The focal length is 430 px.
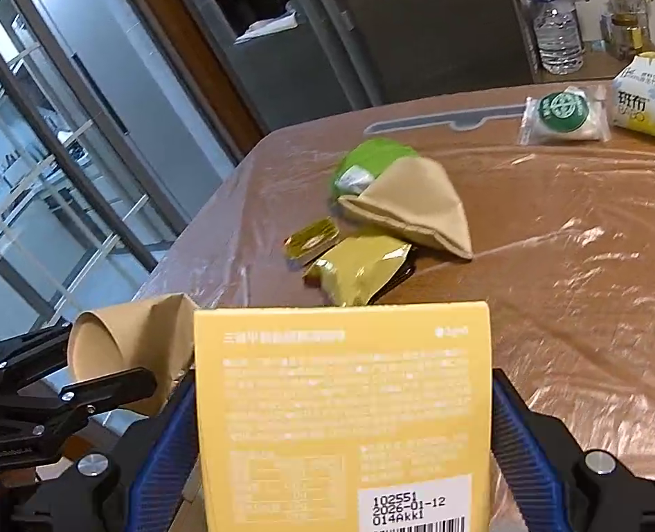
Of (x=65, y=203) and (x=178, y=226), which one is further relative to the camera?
(x=178, y=226)

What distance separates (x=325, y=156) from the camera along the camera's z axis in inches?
20.03

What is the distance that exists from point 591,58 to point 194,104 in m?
1.444

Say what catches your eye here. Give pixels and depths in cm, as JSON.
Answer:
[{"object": "yellow cardboard box", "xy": [343, 442], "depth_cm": 9.2}, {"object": "cone cup", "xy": [126, 342], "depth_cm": 21.2}]

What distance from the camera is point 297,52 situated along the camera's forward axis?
1.111 m

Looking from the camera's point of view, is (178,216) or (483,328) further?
(178,216)

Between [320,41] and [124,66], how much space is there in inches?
37.61

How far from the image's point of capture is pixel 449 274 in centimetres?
29.1

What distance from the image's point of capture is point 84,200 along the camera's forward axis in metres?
1.047

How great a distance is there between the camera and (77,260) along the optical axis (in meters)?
1.084

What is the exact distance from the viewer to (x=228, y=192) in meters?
0.565

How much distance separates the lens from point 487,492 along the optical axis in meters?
0.095

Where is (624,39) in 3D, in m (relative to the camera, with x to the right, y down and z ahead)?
(1.000, -0.784, 1.035)

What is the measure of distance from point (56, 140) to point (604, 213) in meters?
1.190

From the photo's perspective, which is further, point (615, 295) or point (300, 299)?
point (300, 299)

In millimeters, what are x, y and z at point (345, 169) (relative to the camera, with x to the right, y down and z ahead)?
(16, -88, 382)

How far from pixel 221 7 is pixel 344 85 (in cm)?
46.4

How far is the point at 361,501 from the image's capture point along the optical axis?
0.090 meters
